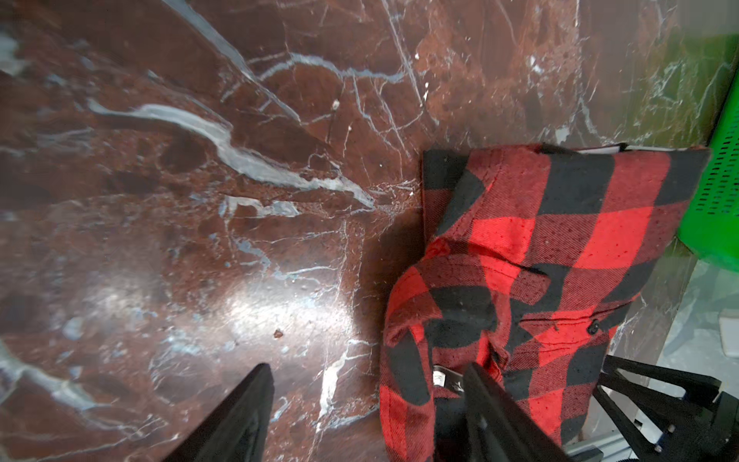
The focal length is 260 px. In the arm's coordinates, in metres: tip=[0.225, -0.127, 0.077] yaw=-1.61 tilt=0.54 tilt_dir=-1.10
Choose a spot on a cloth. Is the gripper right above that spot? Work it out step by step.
Cloth: pixel (550, 225)
Going straight down, the gripper lands at: (312, 299)
Error right in the image ≈ 0.124 m
Error up in the image ≈ 0.041 m
Image right, in the arm's axes = (cos(yaw), sin(yaw)) = (cos(-1.61), sin(-1.61)) = (-0.039, -0.999)
Image up, in the arm's axes = (-sin(yaw), cos(yaw)) = (0.999, -0.039)
Move = error right × image right + error up × image up = 0.124 × (-0.039, -0.999) + 0.041 × (0.999, -0.039) = (0.036, -0.125) m
Goal = tip + move = (0.225, -0.127) + (0.036, -0.125) = (0.261, -0.252) m
Distance to move = √(0.036² + (-0.125)²) = 0.130 m
Lined up (within 0.02 m)? 0.130 ≥ 0.02, so no
